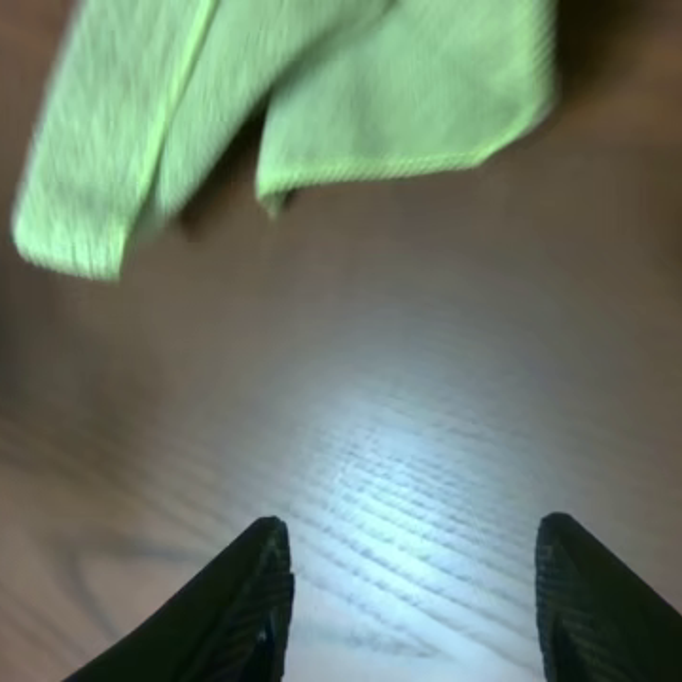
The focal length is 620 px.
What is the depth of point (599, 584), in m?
0.070
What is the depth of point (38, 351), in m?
0.275
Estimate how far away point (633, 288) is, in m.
0.179
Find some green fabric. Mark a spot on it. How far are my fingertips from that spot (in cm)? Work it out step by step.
Where the fingertips would meet: at (404, 564), depth ≈ 9.5 cm
Green fabric: at (404, 84), depth ≈ 19.7 cm
Forward = object depth - fingertip depth = 19.7 - 9.5 = 10.2 cm
Right of the fingertips ≈ 0.0 cm
Down from the fingertips ≈ -11.6 cm
Straight-line distance = sqrt(forward^2 + right^2 + down^2) = sqrt(10.2^2 + 0.0^2 + (-11.6)^2) = 15.4 cm
